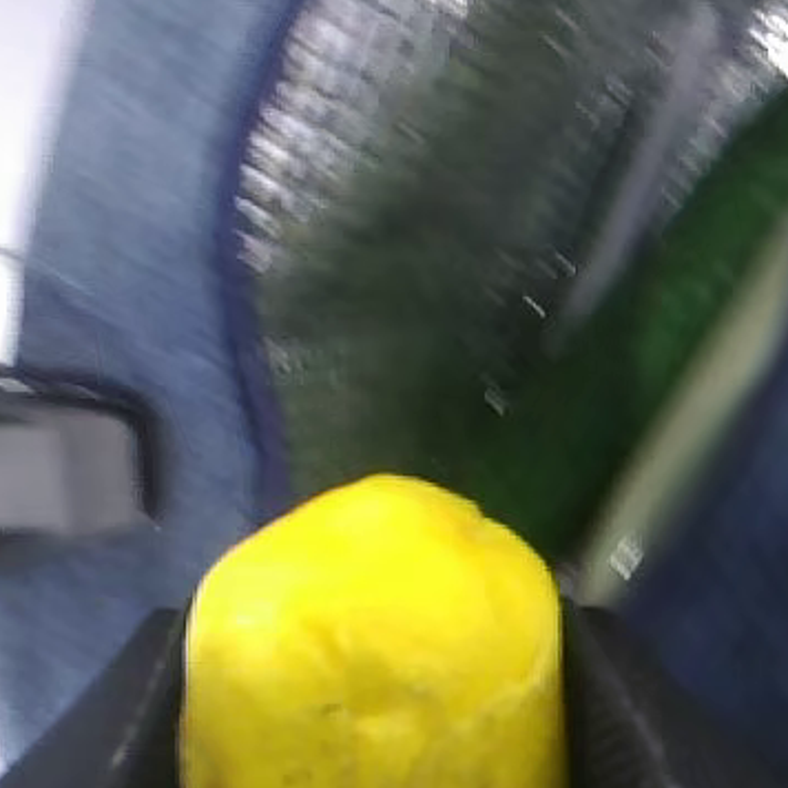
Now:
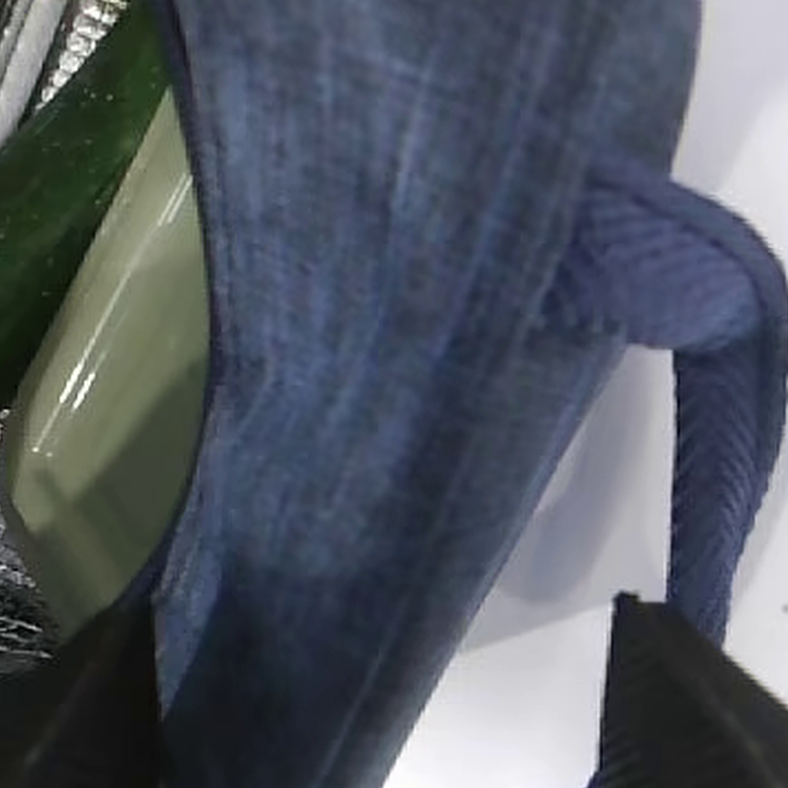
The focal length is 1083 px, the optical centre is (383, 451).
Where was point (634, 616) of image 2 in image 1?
on the gripper
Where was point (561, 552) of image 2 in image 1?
out of view
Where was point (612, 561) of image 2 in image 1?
out of view
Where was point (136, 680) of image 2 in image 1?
on the gripper
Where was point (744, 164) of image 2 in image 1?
out of view
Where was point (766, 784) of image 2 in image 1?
on the gripper
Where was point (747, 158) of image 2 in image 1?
out of view
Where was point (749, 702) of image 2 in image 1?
on the gripper
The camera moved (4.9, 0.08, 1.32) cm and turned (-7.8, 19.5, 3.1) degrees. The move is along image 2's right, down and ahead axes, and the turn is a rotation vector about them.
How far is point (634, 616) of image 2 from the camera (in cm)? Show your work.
Match in image 1: it moves with the camera, so can't triangulate
Depth ≈ 11.3 cm
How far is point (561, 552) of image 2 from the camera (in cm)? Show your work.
Match in image 1: out of view, so can't triangulate
Depth ≈ 25.1 cm
